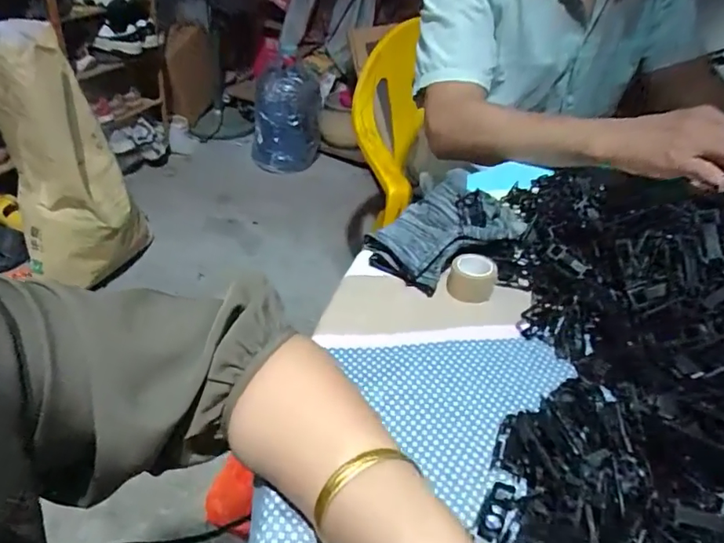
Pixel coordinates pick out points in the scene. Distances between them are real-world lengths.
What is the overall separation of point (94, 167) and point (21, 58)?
34.9 cm

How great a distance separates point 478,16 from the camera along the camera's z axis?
2.648ft

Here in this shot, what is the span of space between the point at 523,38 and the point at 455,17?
0.153 m

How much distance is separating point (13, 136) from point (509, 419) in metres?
1.570

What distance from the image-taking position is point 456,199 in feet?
1.590

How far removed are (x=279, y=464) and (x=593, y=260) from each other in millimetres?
297

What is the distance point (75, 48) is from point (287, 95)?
85.1 cm

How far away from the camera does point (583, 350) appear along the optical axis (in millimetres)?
393

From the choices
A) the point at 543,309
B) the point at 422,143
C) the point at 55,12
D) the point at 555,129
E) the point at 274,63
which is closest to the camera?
the point at 543,309

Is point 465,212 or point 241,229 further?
point 241,229

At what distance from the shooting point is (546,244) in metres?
0.460

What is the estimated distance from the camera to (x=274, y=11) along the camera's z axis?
260.5 cm

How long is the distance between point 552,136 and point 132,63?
6.840 ft

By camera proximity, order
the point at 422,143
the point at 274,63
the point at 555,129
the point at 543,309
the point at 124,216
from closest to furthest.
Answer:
1. the point at 543,309
2. the point at 555,129
3. the point at 422,143
4. the point at 124,216
5. the point at 274,63

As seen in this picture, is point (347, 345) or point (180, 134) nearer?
point (347, 345)

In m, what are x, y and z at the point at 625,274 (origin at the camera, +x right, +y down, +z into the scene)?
(0.195, 0.002, 0.395)

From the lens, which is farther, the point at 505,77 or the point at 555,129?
the point at 505,77

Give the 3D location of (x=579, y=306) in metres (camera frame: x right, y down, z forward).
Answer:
(0.166, 0.027, 0.405)

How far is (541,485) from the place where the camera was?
0.974 ft

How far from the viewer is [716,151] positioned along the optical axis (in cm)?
58.7

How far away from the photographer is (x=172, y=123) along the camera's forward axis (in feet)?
7.995

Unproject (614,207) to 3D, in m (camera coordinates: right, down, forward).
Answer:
(0.205, -0.052, 0.432)

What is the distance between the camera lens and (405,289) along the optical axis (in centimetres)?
43.7
